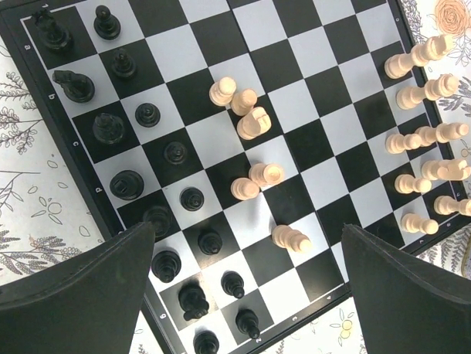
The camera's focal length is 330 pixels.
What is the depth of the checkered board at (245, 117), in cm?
25.3
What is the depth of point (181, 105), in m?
0.224
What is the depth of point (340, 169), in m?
0.259
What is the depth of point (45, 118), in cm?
20.3
